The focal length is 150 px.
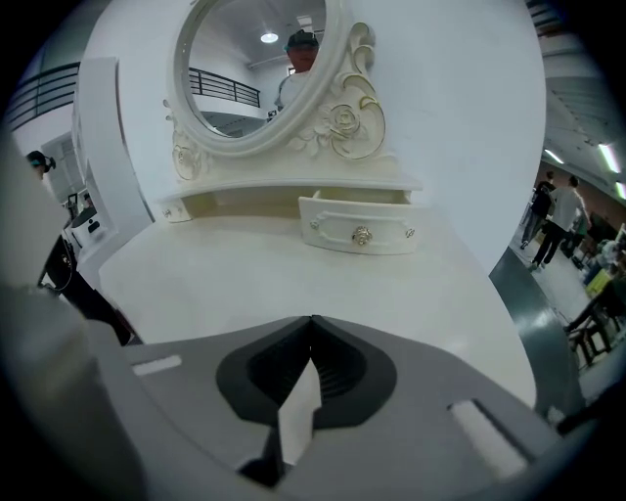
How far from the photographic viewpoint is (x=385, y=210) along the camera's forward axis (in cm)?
17.2

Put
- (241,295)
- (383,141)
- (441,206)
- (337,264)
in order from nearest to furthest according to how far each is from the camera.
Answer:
(241,295), (337,264), (383,141), (441,206)

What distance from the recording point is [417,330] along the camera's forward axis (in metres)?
0.12

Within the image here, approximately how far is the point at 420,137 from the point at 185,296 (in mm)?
531

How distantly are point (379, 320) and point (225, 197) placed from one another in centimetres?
51.1

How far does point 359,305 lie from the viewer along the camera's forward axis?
15.3 cm

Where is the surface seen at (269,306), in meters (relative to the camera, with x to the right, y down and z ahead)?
(-0.050, 0.068, 0.158)

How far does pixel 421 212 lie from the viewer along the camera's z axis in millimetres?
176

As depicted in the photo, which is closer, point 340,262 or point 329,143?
point 340,262

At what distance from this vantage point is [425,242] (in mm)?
227

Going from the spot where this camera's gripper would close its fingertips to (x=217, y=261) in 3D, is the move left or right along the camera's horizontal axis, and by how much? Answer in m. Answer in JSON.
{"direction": "left", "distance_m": 0.156}

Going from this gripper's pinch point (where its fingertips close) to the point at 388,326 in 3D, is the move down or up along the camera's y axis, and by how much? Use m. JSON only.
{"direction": "down", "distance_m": 0.027}

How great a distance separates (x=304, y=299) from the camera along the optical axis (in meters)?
0.16

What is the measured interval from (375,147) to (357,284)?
0.950 ft

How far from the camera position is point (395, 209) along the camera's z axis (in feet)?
0.56

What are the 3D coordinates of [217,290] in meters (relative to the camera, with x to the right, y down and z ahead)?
(-0.132, 0.059, 0.180)

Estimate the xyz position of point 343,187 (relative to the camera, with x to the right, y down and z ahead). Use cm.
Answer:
(5.2, -10.2, 23.8)

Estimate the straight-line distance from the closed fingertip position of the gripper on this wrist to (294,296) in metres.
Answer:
0.06

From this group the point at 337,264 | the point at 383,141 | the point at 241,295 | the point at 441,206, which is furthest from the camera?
the point at 441,206

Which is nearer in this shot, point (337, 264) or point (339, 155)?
point (337, 264)

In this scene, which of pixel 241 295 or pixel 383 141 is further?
pixel 383 141

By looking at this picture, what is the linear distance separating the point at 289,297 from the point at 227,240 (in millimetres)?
198

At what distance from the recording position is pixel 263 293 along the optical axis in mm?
174

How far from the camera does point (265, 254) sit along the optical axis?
232 mm

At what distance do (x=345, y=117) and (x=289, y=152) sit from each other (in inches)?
5.95

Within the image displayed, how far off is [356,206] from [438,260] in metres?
0.16

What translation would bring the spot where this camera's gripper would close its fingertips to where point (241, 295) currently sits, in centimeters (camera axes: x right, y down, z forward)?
(-8.4, 0.7, 6.6)
